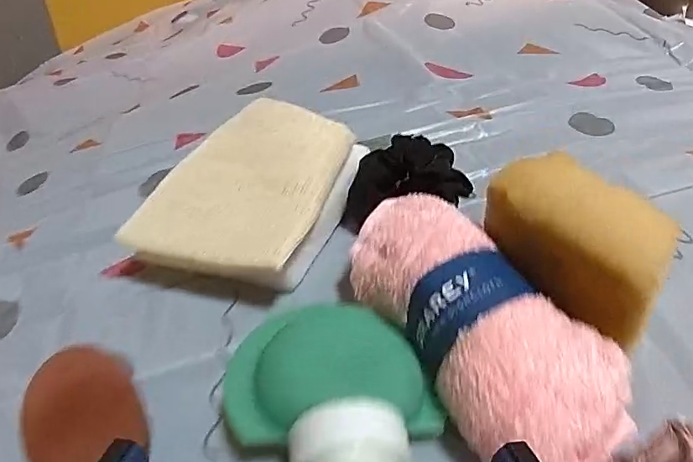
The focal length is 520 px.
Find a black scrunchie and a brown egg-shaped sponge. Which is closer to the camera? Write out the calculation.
Black scrunchie: pixel (410, 176), depth ≈ 22.7 cm
Brown egg-shaped sponge: pixel (83, 415), depth ≈ 16.0 cm
Comparison: 16.0 < 22.7
Closer: brown egg-shaped sponge
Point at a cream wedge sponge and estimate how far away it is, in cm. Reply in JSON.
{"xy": [238, 201], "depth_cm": 23.3}
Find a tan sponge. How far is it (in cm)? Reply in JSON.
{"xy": [582, 231], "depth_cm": 14.5}
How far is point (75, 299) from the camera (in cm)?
25.3
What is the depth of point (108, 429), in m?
0.162
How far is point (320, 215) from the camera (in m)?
0.235
